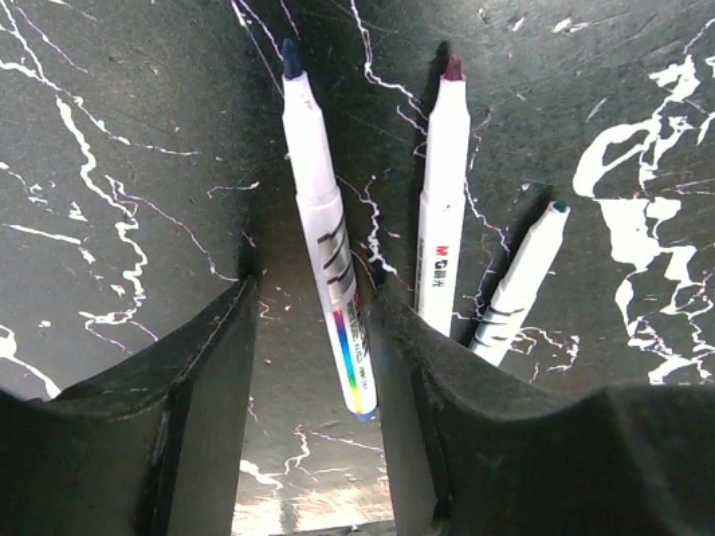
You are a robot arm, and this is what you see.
Input: Sorting by position in the frame with the lowest in the image listed first, which of the blue-tipped pen at (293, 69) or the white-barrelled pen at (442, 198) comes first?
Output: the white-barrelled pen
Input: After a horizontal flip of the picture, which one should I tell a viewer is the rightmost, the blue-tipped pen at (293, 69) or the white-barrelled pen at (442, 198)?
Output: the blue-tipped pen
Input: If a waterline drawn on the image rose steadily from its bottom edge, which of the blue-tipped pen at (293, 69) or the white-barrelled pen at (442, 198) would it reach last?
Output: the blue-tipped pen
Input: For an arm entering from the left edge of the camera's view, which of the blue-tipped pen at (293, 69) or the white-barrelled pen at (442, 198) is first in line?
Output: the blue-tipped pen
